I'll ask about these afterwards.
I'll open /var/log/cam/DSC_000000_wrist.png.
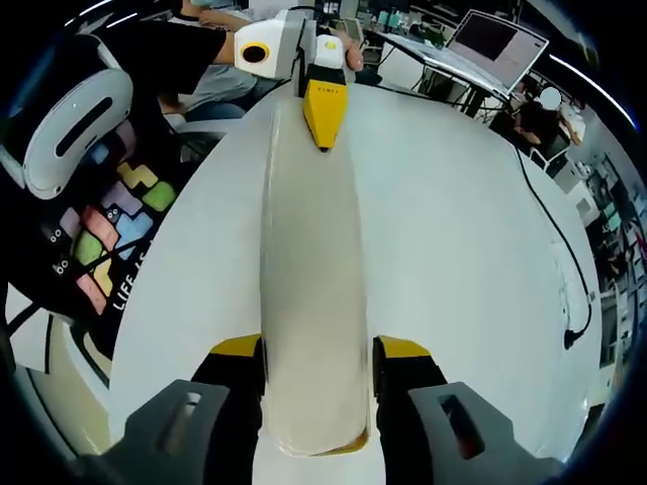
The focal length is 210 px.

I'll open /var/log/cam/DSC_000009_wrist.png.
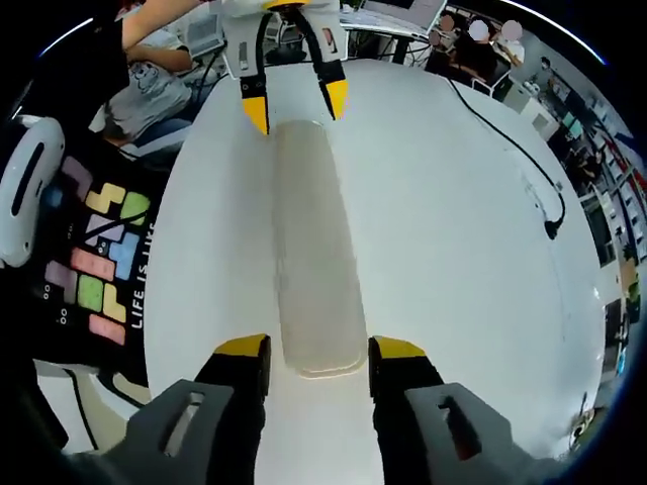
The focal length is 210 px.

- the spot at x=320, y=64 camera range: 14.0 cm
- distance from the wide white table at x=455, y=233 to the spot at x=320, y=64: 21.0 cm
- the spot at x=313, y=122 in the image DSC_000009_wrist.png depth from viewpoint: 25.1 cm
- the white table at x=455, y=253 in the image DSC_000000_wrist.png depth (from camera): 18.1 cm
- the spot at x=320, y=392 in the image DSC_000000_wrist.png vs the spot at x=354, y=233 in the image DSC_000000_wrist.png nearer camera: the spot at x=320, y=392 in the image DSC_000000_wrist.png
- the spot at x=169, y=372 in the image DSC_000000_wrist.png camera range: 10.8 cm
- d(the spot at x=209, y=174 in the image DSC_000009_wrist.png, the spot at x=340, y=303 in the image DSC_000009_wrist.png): 19.2 cm
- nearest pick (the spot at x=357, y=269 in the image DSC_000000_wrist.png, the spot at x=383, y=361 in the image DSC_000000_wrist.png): the spot at x=383, y=361 in the image DSC_000000_wrist.png
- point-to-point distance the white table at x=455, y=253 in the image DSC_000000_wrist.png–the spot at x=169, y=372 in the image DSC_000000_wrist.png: 27.2 cm
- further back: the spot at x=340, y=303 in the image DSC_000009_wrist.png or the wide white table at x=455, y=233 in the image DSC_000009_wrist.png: the wide white table at x=455, y=233 in the image DSC_000009_wrist.png
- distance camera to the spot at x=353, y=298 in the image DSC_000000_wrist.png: 9.8 cm
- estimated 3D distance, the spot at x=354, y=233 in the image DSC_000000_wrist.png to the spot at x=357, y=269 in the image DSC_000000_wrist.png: 1.9 cm
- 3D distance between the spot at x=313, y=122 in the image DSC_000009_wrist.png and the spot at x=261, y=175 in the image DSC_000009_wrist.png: 11.3 cm
